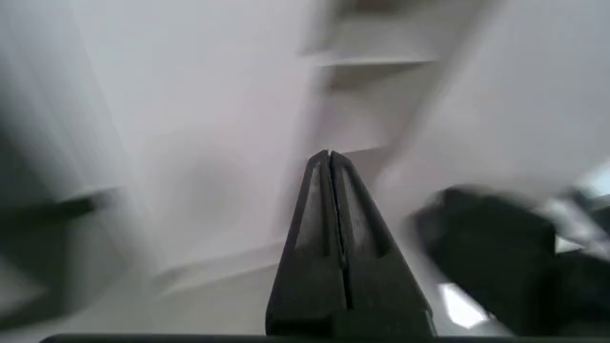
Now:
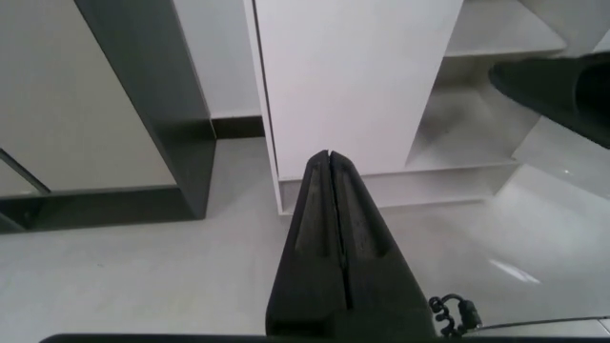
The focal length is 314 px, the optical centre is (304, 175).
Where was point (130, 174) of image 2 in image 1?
out of view
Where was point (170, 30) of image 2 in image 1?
out of view
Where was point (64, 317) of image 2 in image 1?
out of view
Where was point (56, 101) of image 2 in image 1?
out of view
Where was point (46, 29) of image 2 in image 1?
out of view
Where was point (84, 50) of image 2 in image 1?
out of view
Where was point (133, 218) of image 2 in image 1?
out of view
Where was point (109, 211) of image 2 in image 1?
out of view
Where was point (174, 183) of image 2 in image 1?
out of view
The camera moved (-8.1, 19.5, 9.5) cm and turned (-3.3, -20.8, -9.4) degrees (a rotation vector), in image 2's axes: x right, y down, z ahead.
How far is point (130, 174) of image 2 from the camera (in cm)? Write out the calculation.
In image 1: out of view, so can't triangulate
Estimated depth ~ 55.3 cm
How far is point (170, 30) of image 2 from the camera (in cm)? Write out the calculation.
In image 1: out of view, so can't triangulate
Estimated depth ~ 56.8 cm
